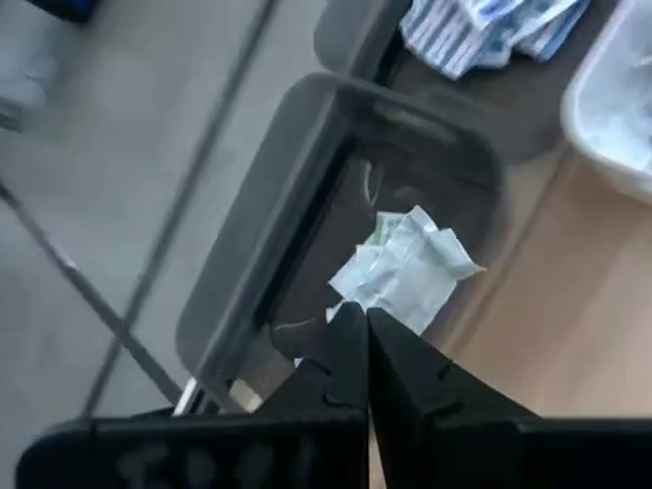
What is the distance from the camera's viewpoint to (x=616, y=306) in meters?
0.267

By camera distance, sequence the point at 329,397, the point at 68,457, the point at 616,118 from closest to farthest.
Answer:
the point at 68,457 → the point at 329,397 → the point at 616,118

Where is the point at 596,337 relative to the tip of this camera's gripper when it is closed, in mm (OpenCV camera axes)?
(157, 37, 159)

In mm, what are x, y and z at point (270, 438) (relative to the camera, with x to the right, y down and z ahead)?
(-4, 16, 35)

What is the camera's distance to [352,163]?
1.177ft

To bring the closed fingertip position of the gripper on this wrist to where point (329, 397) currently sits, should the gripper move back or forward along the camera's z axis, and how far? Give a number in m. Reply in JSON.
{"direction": "back", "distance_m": 0.047}

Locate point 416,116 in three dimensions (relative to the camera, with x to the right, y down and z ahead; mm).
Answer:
(65, -93, 319)

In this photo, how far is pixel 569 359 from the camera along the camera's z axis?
0.273 m

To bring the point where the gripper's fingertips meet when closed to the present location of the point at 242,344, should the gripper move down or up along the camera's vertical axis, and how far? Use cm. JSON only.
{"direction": "down", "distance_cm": 5.4}

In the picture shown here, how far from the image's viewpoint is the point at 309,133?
1.066 feet

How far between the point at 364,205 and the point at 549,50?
0.161 meters

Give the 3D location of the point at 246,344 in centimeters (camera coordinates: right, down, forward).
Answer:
(-6.0, 7.5, 33.1)

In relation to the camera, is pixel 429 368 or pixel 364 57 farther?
pixel 364 57

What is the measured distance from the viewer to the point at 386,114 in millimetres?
318

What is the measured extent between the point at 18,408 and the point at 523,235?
248.0cm

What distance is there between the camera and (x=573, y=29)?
28.0cm

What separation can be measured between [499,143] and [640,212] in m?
0.096

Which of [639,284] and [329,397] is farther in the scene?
[639,284]

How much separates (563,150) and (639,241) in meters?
0.073

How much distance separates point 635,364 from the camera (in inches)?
10.04

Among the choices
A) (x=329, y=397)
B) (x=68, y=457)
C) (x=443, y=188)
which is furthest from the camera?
(x=443, y=188)

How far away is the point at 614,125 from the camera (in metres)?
0.243

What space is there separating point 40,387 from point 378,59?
2278 millimetres

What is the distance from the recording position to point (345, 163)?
0.354 metres

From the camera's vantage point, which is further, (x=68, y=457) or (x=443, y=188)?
(x=443, y=188)

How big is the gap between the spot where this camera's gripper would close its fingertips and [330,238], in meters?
0.241
